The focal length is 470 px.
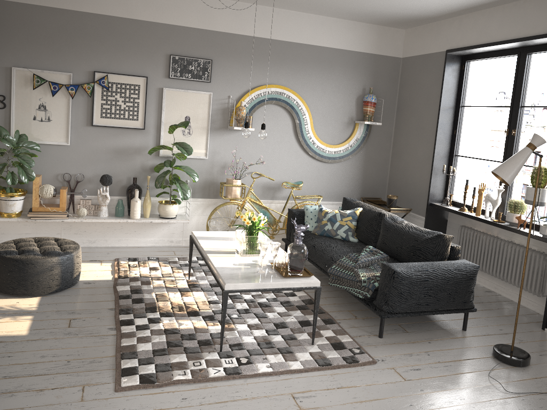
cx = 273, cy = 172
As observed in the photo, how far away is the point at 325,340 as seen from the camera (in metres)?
3.58

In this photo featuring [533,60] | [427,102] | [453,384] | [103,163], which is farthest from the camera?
[533,60]

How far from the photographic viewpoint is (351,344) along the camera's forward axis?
356 centimetres

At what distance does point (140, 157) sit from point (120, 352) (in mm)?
2794

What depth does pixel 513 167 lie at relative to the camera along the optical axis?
3.37 meters

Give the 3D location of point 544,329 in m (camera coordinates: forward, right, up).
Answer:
(4.18, 2.39, -1.39)

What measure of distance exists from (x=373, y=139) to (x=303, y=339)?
3596 millimetres

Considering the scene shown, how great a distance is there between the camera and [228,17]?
222 inches

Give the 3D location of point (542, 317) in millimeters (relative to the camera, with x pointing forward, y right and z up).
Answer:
(4465, 2546, -1372)

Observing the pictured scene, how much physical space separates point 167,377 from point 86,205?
9.76ft

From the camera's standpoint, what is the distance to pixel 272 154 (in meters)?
6.06

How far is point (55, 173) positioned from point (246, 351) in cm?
322

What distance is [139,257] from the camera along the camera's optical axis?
17.2ft

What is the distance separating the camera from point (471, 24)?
17.2ft

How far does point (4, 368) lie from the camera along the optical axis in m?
2.88

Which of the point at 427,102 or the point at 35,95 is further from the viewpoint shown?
the point at 427,102

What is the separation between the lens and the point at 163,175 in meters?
5.40

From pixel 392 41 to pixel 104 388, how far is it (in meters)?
5.40

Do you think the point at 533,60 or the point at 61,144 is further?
the point at 533,60

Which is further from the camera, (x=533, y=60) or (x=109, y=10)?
(x=533, y=60)

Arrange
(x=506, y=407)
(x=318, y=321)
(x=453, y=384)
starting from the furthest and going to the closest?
(x=318, y=321), (x=453, y=384), (x=506, y=407)

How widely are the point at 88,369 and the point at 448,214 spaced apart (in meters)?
4.48

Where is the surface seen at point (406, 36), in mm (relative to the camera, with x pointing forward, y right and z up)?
(6393, 1803, 1850)
